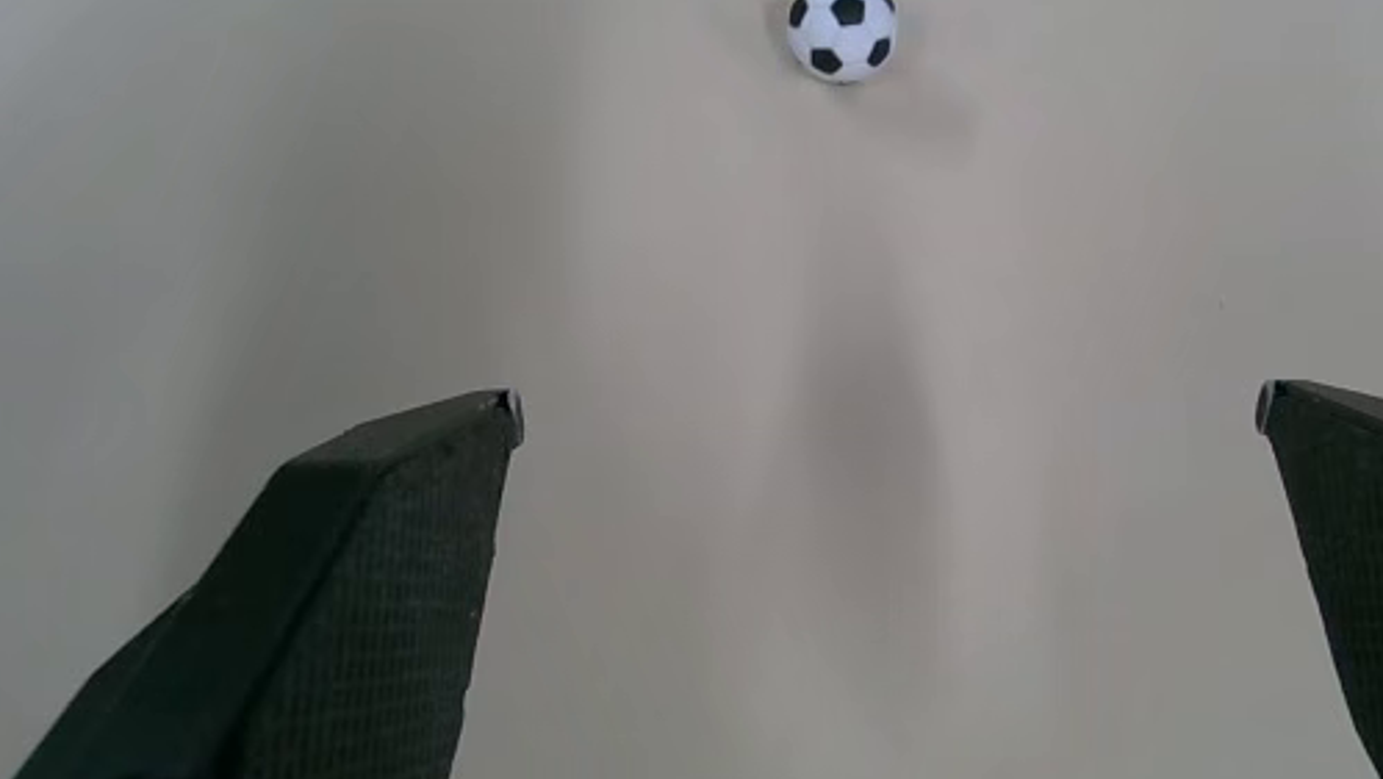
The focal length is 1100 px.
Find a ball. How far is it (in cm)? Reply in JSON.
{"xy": [843, 12], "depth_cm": 22.4}
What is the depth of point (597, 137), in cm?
21.5
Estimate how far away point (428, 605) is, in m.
0.08
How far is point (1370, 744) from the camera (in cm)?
8.3
